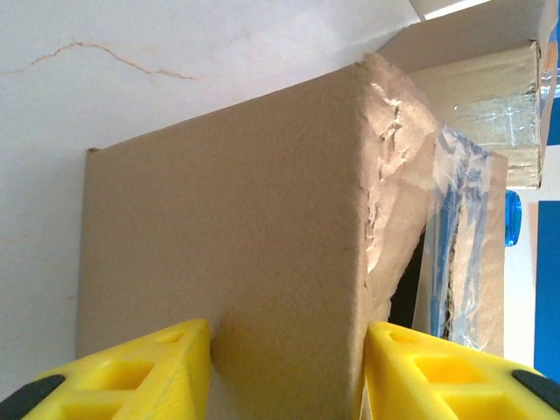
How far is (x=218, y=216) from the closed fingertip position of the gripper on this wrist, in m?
0.041

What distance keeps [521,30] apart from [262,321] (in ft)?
1.057

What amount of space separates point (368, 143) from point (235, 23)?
0.215 meters

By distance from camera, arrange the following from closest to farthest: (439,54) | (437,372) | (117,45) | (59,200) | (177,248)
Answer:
1. (437,372)
2. (177,248)
3. (59,200)
4. (117,45)
5. (439,54)

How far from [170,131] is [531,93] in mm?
281

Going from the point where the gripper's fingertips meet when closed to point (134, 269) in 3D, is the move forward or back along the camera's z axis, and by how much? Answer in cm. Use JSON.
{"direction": "forward", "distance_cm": 4.0}

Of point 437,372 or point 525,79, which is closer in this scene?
point 437,372

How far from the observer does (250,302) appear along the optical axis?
9.6 centimetres

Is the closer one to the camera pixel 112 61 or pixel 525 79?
pixel 112 61

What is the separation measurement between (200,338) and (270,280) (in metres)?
0.023

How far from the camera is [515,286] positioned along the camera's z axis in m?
0.660

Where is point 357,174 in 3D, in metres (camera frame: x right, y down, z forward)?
(0.018, -0.008, 0.080)

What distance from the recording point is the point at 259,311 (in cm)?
9.4

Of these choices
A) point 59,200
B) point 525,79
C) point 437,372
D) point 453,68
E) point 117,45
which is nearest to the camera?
point 437,372

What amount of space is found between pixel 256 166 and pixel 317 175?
0.020 metres

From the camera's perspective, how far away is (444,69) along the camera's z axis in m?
0.291

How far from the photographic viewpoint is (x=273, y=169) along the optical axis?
0.311 feet

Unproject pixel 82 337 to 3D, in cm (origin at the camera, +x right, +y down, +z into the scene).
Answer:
(-9.3, 6.0, 16.0)

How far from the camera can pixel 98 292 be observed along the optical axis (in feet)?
0.496

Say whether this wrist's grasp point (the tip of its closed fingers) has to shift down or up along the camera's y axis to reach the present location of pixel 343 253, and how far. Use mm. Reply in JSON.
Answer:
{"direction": "up", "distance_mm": 25}

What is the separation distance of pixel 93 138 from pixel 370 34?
13.85 inches

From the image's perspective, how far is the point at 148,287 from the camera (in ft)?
0.413

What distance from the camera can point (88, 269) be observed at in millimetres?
159

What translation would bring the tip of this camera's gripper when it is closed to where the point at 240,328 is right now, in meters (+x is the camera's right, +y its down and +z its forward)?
(-0.013, -0.001, 0.003)

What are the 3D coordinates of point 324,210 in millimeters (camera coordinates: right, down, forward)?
(11, 0, 85)

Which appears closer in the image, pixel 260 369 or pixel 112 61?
pixel 260 369

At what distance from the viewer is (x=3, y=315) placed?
0.150 meters
